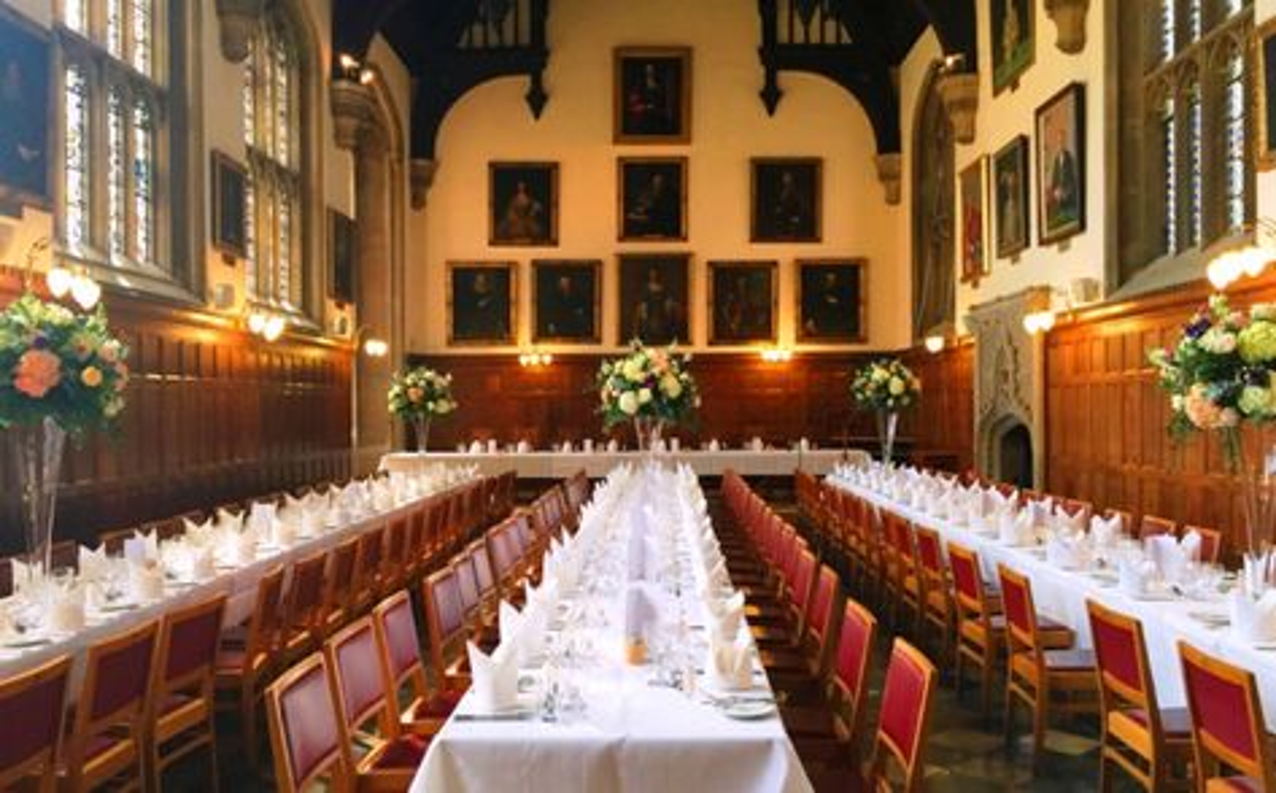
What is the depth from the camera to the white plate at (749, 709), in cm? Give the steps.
Edge pixels: (722, 709), (776, 709)
Physical size across the view ≈ 16.9 cm
Size in pixels = 776 - 722 = 54 px
Focal length ≈ 1060 px
Depth = focal length × physical size / size in pixels = 1060 × 16.9 / 54 = 331.7 cm
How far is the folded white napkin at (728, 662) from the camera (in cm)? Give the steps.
Edge pixels: (739, 635), (739, 689)
Physical size across the view ≈ 18.3 cm
Size in pixels = 689 - 635 = 54 px
Depth = focal length × physical size / size in pixels = 1060 × 18.3 / 54 = 359.2 cm
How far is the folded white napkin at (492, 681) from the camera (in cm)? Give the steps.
Edge pixels: (500, 644), (507, 712)
Physical size across the view ≈ 21.8 cm
Size in pixels = √((507 - 500)² + (712 - 644)²) = 68 px
Depth = focal length × physical size / size in pixels = 1060 × 21.8 / 68 = 339.8 cm
